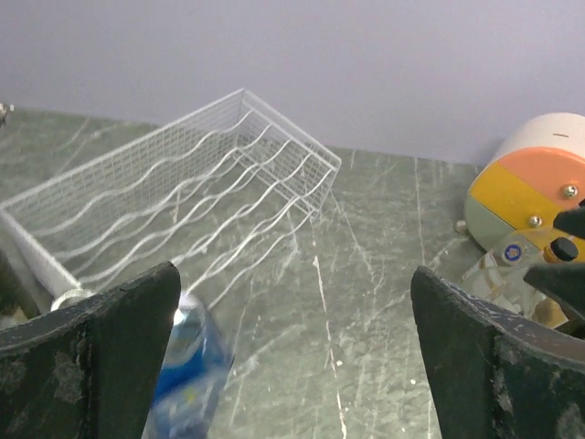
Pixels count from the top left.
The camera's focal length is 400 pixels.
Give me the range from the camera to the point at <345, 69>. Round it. 27 in.
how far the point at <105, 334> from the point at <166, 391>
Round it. My estimate is 7 in.
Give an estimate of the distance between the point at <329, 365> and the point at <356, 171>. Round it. I'd say 16 in.
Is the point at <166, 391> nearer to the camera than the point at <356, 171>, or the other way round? That would be the point at <166, 391>.
